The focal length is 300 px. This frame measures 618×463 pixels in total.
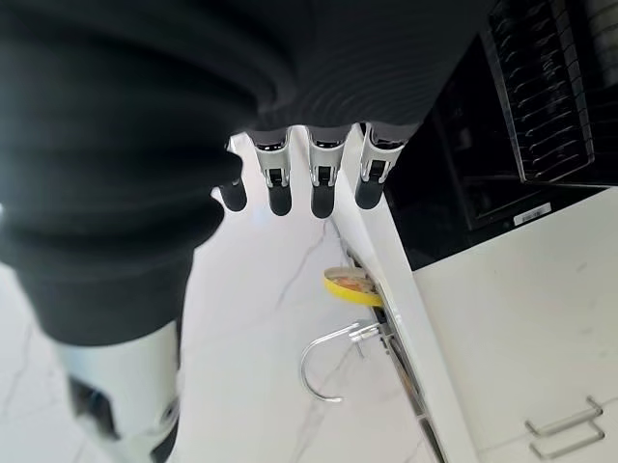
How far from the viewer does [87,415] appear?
5.9 cm

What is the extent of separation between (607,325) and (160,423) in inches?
32.48

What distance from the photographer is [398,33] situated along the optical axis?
63 mm

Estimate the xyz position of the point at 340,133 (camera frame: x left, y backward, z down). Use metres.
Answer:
(-0.020, -0.132, -0.050)

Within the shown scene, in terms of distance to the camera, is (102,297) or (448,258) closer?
(102,297)

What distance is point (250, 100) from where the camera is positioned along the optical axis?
6.1 cm

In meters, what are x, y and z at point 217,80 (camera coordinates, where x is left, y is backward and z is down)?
(0.013, -0.052, -0.029)

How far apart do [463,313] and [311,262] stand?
1.763 feet

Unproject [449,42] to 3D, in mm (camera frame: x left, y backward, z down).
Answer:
(-35, -69, -47)

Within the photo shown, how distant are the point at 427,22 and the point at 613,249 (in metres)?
0.720

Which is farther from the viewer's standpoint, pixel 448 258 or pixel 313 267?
pixel 313 267

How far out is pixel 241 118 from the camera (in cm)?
6.2

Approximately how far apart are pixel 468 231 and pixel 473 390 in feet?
1.084

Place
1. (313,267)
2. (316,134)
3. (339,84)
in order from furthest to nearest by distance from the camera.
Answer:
1. (313,267)
2. (316,134)
3. (339,84)

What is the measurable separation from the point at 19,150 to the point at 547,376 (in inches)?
32.61

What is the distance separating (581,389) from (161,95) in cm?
90.0

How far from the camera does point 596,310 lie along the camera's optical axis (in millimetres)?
570

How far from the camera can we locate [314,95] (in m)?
0.076

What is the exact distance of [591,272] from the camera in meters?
0.546

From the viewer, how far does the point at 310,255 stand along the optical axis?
3.313 feet

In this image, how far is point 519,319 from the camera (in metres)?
0.562

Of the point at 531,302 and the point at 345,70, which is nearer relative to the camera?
the point at 345,70

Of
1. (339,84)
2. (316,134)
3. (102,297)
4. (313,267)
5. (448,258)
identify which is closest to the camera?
(102,297)
